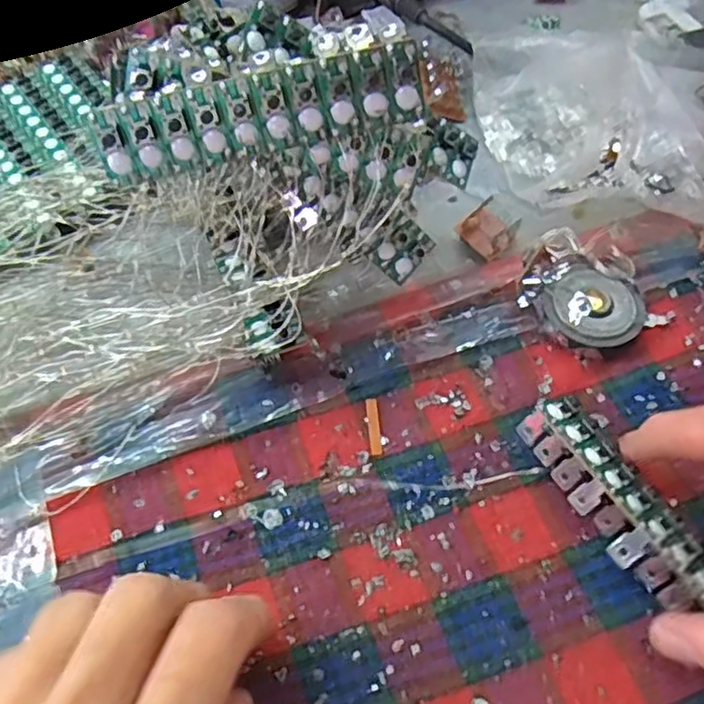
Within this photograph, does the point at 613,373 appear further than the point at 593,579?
Yes

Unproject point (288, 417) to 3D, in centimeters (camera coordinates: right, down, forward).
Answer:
(-2.3, 2.4, 24.6)

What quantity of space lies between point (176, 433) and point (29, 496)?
5.3 centimetres

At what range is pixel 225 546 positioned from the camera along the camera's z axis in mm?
223

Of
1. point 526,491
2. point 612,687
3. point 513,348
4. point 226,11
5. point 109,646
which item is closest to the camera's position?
point 109,646

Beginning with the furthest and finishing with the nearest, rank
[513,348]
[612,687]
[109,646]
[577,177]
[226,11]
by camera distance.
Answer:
[226,11] → [577,177] → [513,348] → [612,687] → [109,646]

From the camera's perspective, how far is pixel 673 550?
202mm

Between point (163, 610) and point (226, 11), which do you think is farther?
point (226, 11)

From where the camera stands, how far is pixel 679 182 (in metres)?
0.263

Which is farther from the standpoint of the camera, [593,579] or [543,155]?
[543,155]

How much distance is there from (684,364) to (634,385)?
0.023 meters

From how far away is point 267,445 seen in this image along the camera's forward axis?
241mm

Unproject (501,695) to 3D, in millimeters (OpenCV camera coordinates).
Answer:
(44, 101, 198)

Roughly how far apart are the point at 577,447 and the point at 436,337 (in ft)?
0.228

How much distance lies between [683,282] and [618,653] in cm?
15.0

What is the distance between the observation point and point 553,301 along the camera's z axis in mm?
257

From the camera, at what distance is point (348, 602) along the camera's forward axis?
212 mm

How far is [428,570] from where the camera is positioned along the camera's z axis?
0.217m

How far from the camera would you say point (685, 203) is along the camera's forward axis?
26.3 cm

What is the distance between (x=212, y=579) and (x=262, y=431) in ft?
0.177

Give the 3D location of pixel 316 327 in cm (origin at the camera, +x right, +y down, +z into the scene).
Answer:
(-1.4, -1.0, 26.3)

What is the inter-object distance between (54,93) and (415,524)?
261mm

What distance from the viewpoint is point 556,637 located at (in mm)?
206
